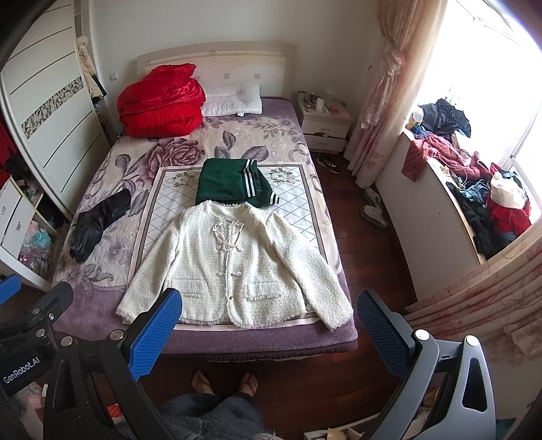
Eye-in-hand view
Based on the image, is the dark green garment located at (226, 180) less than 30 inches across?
Yes.
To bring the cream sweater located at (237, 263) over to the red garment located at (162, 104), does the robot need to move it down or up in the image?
up
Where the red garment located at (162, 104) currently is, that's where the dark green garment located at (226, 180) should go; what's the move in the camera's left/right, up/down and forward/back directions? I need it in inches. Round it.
left 21 / up 25 / forward 6
